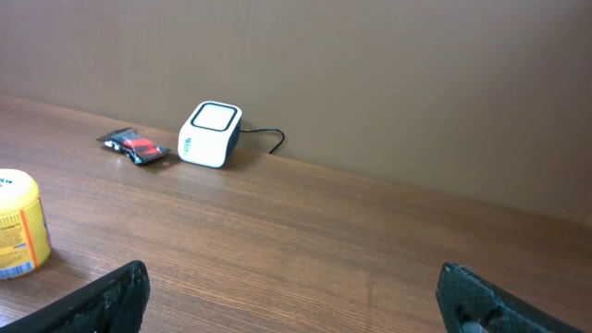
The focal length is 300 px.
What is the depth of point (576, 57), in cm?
50.6
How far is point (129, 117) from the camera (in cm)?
68.9
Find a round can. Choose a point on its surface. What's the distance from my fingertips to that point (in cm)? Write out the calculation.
Where the fingertips would meet: at (292, 276), depth ≈ 9.5 cm
Round can: at (25, 244), depth ≈ 27.7 cm
Ahead = object depth − fingertip depth = 27.7 − 9.5 = 18.2 cm
Right of the fingertips ≈ -25.0 cm
Down from the fingertips ≈ 3.9 cm
Straight-line distance = √(ahead² + right² + down²) = √(18.2² + (-25.0)² + 3.9²) = 31.2 cm
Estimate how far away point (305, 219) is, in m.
0.45
